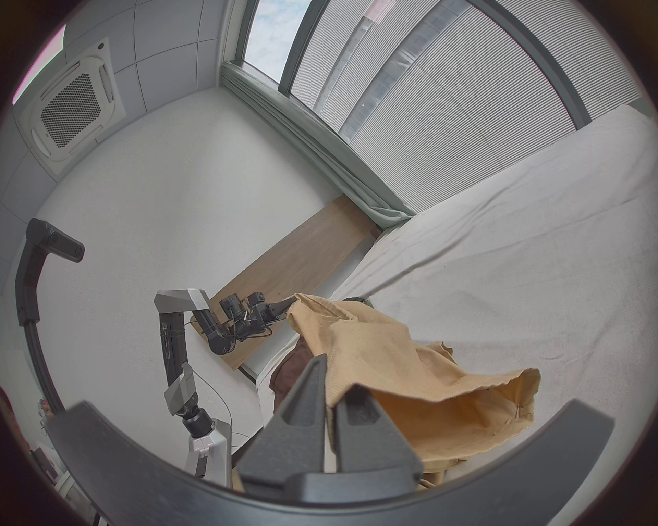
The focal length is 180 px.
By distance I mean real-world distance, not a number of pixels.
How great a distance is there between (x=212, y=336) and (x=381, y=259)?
33.81 inches

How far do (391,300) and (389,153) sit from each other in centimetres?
104.1

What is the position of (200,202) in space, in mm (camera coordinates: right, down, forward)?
(-904, -436, 1056)

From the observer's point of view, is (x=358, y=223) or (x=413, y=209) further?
(x=358, y=223)

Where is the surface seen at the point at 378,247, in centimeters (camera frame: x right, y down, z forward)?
(34.7, -11.1, 121.0)

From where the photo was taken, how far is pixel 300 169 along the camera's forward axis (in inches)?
55.40

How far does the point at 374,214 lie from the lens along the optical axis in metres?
1.315

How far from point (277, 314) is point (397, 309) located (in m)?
0.352

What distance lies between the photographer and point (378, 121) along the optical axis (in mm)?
972

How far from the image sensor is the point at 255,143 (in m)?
1.307

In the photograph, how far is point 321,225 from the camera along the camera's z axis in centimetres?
130.2

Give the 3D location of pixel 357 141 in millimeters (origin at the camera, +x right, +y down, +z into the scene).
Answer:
(220, -918, 1167)

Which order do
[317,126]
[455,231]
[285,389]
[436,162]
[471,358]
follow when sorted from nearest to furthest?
[471,358] → [285,389] → [455,231] → [436,162] → [317,126]

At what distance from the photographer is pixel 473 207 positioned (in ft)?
1.999

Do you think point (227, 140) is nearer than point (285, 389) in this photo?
No

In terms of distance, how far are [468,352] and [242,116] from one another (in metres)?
2.204

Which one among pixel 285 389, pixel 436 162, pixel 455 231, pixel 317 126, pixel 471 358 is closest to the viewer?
pixel 471 358

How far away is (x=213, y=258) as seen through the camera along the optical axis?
1.019 m

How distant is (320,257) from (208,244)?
766mm

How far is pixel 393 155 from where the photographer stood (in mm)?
1073

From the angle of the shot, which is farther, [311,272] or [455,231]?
[311,272]

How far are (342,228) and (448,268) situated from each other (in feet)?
3.179

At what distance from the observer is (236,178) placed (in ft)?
3.891
